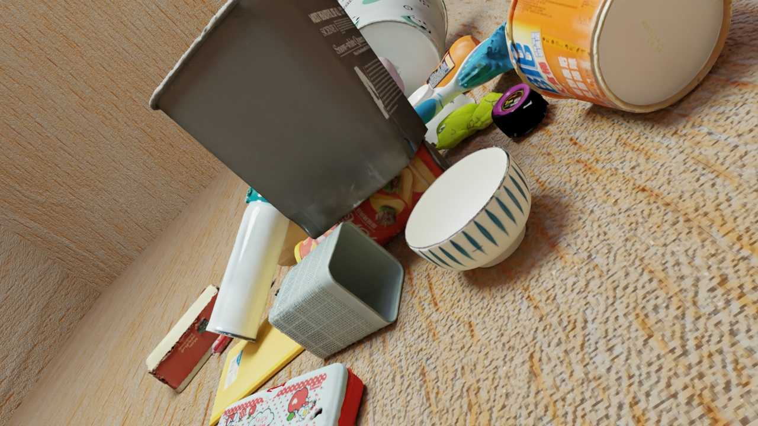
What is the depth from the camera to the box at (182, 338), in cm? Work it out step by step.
Edges: (218, 289), (148, 372)
Physical size parallel to the image plane: about 17.9 cm
Size in the image = sqrt((218 - 148)^2 + (372 - 289)^2) = 109 px
Focal length: about 540 px
Depth = focal length * physical size / size in the image = 540 * 17.9 / 109 = 88.7 cm
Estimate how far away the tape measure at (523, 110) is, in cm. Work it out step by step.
Edges: (537, 92), (500, 130)
Physical size parallel to the image plane: about 5.8 cm
Size in the image = sqrt((537 - 500)^2 + (130 - 92)^2) = 53 px
Depth = focal length * physical size / size in the image = 540 * 5.8 / 53 = 59.1 cm
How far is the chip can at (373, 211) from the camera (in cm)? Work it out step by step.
Edges: (297, 262), (436, 149)
Physical size parallel to the image plane: about 21.6 cm
Size in the image = sqrt((436 - 297)^2 + (262 - 149)^2) = 179 px
Depth = focal length * physical size / size in the image = 540 * 21.6 / 179 = 65.2 cm
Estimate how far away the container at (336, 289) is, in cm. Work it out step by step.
Edges: (295, 342), (390, 253)
Physical size parallel to the image plane: about 13.6 cm
Size in the image = sqrt((390 - 295)^2 + (342 - 253)^2) = 130 px
Depth = focal length * physical size / size in the image = 540 * 13.6 / 130 = 56.5 cm
